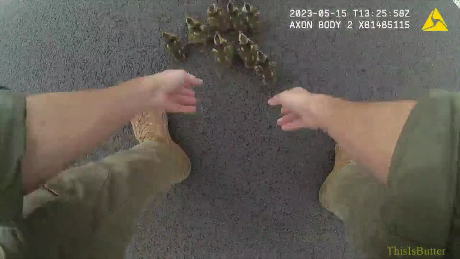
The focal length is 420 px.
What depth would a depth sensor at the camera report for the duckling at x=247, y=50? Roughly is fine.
1.2 m.
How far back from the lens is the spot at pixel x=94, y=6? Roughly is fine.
1.3 m.
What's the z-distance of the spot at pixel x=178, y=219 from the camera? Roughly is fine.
1.3 m.
